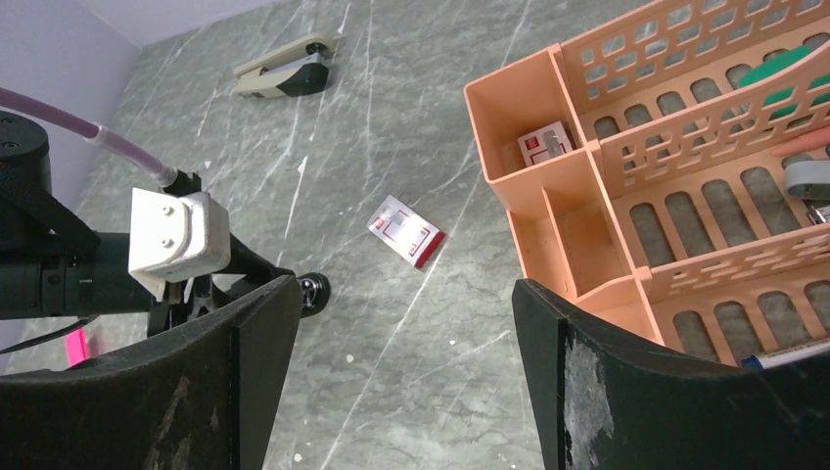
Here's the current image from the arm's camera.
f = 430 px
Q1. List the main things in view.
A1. A grey and black stapler, small white and red packets, a salmon-coloured organizer with items in it, a robot arm and dark gripper fingers are on or above a grey surface.

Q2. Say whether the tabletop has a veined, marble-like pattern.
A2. Yes, it does.

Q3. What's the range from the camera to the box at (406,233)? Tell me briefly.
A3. 37.6 centimetres, roughly.

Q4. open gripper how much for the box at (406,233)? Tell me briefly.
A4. About 3.8 centimetres, judging by the image.

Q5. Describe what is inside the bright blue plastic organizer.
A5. The organizer is salmon-coloured, not blue; it holds a small packet and a green item, among others.

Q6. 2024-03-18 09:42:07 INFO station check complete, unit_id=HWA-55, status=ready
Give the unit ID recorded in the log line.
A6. The unit ID in the log line is HWA-55.

